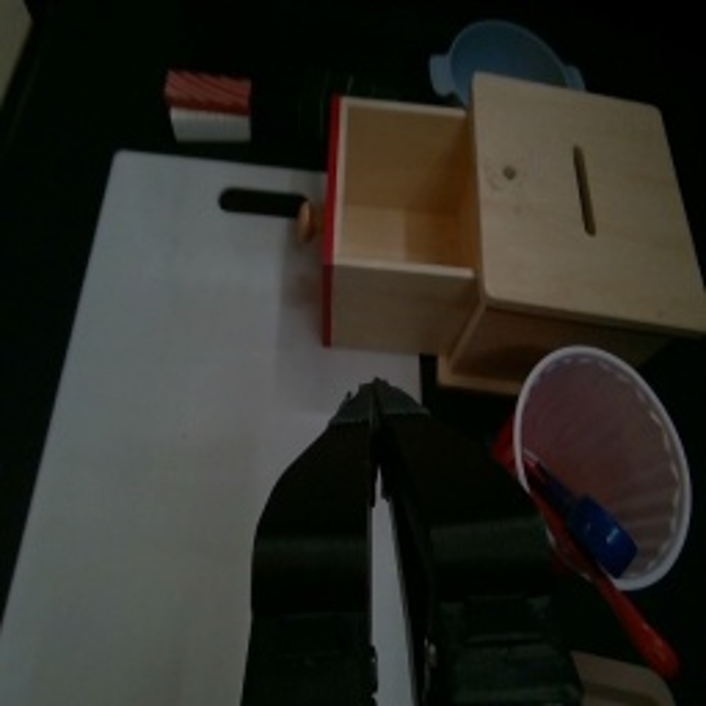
Q: What is the true 3D distance from the red cup @ x=599, y=442 to the white cutting board @ x=166, y=415?
(1) 810 mm
(2) 194 mm
(3) 313 mm
(4) 503 mm
A: (3) 313 mm
Q: the depth at the white cutting board @ x=166, y=415?
(1) 39 mm
(2) 80 mm
(3) 328 mm
(4) 162 mm
A: (3) 328 mm
Q: between the red cup @ x=599, y=442 and the sushi roll @ x=205, y=100 which is further from camera
(1) the sushi roll
(2) the red cup
A: (1) the sushi roll
Q: Looking at this photo, is the surface at x=125, y=511 farther from the camera than the red-fronted open drawer @ x=384, y=235?
(1) Yes
(2) No
A: (2) No
